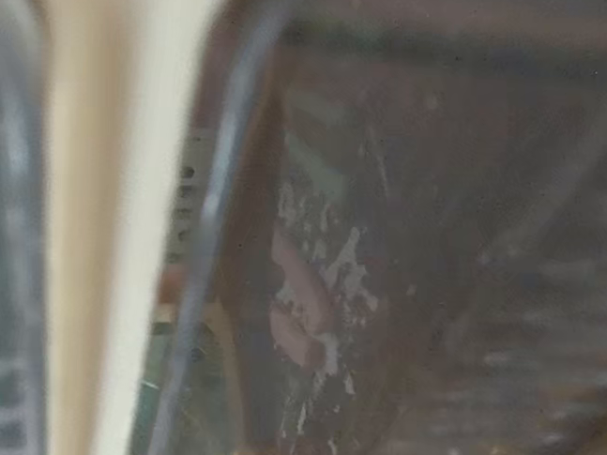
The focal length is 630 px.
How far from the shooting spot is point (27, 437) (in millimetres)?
63

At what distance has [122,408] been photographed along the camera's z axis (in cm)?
6.5

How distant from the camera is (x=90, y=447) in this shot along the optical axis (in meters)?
0.07

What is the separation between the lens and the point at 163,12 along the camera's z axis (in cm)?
4.4

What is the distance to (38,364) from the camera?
0.06 m

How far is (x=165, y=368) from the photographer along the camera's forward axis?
63mm
